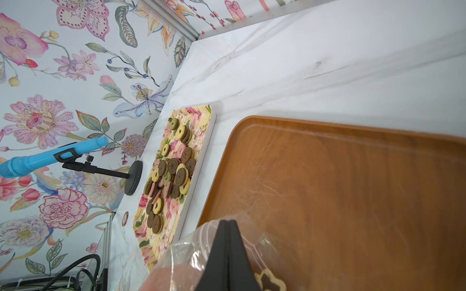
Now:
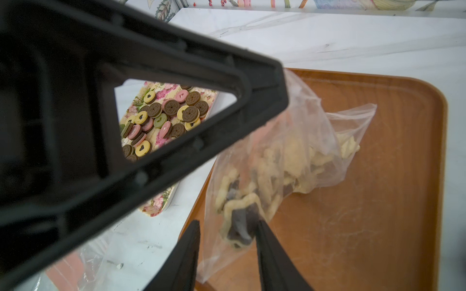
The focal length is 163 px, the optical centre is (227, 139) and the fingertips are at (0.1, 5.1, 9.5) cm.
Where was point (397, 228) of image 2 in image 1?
out of view
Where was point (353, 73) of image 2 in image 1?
[345, 126]
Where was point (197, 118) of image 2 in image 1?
[186, 179]
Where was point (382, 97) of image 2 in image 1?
[399, 166]
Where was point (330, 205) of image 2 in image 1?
out of view
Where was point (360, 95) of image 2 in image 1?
[357, 159]
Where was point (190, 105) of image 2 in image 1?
[183, 163]
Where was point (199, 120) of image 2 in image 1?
[188, 181]
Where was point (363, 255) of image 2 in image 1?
out of view
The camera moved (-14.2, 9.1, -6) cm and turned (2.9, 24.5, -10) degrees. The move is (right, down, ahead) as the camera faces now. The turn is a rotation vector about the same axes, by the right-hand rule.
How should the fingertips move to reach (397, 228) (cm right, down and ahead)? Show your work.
Same point in image 1: out of view, so can't triangulate
Estimated depth: about 15.2 cm
Right of the camera: about 15.9 cm
Down from the camera: about 7.7 cm
Offset = (right, down, depth) - fingertips = (15.9, 7.7, 15.2) - (0.1, 5.1, 9.5) = (15.8, 2.6, 5.7) cm
Would closing now pinch that exact spot? no
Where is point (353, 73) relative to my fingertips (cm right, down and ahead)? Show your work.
Same point in image 1: (345, 126)
Lens distortion: small
Without the rotation = (345, 126) rotated by (-2.9, -24.5, 10) degrees = (260, 148)
Shift in x = 260 - 353 = -93 px
Pixels from centre = 260 - 227 = 33 px
Depth = (focal length * move right - pixels from centre * move ahead) / shift = (163 * (-14.2) - 33 * (-6)) / (-93) = (-2314.6 - (-198)) / (-93) = -2116.6 / (-93) = 22.8 cm
Right of the camera: about 17.8 cm
Down from the camera: about -8.5 cm
Offset = (right, down, depth) - fingertips = (17.8, -8.5, 22.8) - (0.1, 5.1, 9.5) = (17.7, -13.6, 13.3) cm
Would closing now pinch that exact spot? no
